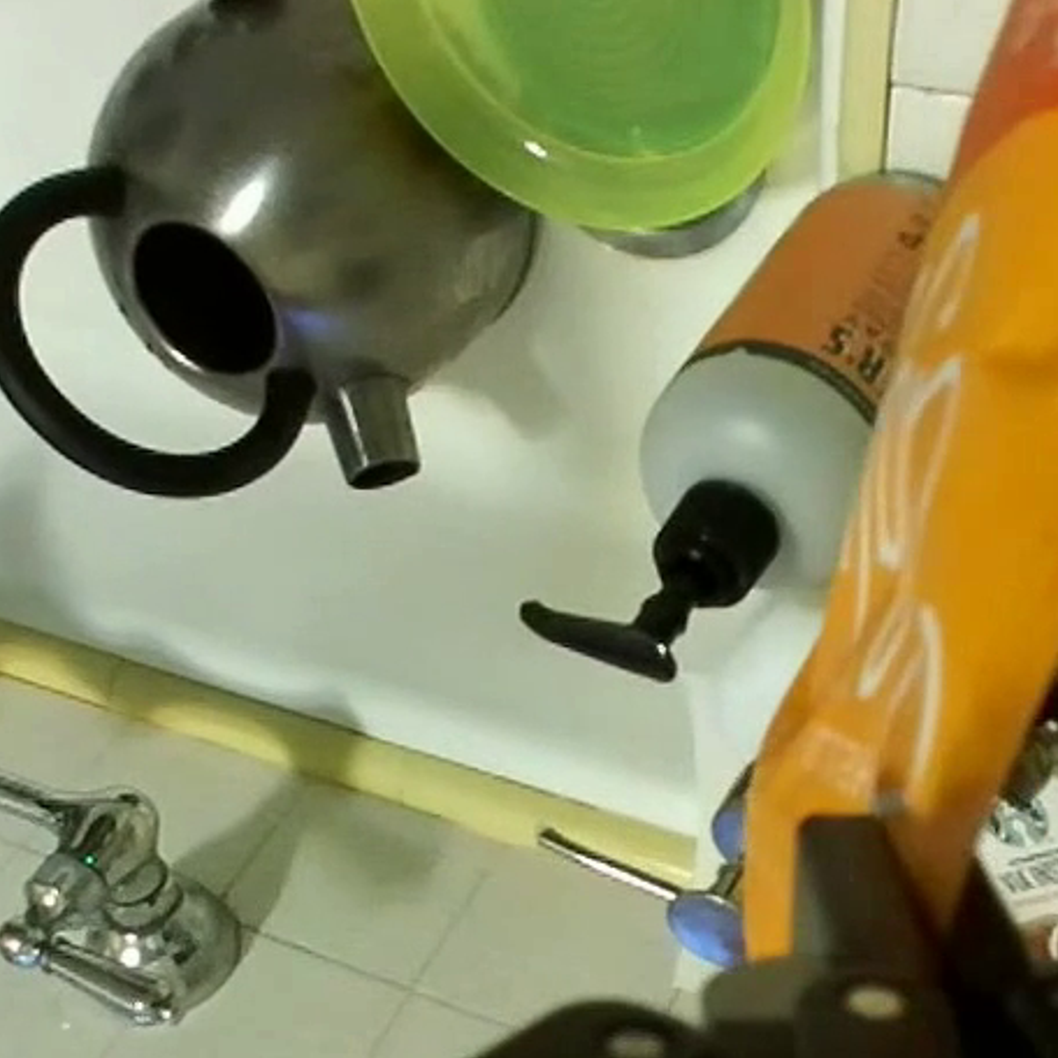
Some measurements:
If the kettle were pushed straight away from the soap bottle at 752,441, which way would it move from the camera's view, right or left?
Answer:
Left.
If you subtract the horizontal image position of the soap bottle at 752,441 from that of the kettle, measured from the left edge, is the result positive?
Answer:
No.
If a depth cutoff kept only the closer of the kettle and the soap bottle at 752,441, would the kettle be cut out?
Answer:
Yes.
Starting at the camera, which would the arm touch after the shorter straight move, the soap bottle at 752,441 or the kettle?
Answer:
The soap bottle.
